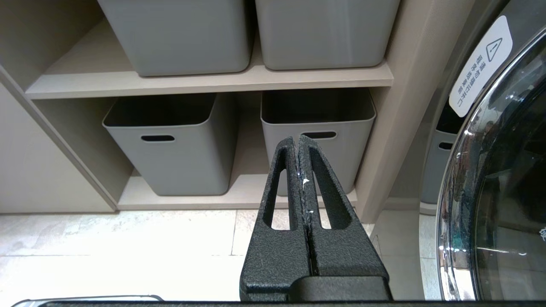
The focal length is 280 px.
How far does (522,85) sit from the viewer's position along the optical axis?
0.237 meters

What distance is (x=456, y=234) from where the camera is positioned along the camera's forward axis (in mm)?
333

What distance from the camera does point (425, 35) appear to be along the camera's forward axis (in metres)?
0.404

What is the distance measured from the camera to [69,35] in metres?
0.660

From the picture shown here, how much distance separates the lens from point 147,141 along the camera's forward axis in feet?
2.167

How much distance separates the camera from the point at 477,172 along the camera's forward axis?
11.96 inches

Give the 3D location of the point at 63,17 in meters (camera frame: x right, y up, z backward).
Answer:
(-0.495, 0.320, -0.646)

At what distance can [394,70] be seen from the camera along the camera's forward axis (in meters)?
0.505

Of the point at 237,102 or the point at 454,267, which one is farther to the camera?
the point at 237,102

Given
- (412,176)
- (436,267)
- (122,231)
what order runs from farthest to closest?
(122,231), (412,176), (436,267)

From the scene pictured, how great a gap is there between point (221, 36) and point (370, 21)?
257mm

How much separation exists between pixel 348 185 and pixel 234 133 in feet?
1.353

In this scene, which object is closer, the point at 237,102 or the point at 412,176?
the point at 412,176

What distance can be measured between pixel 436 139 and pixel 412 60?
0.145 metres

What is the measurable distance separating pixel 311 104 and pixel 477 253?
620 mm

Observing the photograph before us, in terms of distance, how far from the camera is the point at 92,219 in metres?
0.853

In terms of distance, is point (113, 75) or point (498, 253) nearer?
point (498, 253)

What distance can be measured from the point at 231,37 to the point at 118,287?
67.9 centimetres

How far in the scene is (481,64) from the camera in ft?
0.913

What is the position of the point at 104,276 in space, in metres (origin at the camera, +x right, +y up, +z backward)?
(-0.453, -0.329, -0.732)

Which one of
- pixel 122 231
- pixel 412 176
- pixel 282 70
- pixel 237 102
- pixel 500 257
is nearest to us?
pixel 500 257

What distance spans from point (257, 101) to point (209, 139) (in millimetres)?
442

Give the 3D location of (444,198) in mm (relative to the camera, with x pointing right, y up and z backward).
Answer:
(203, -53, -328)
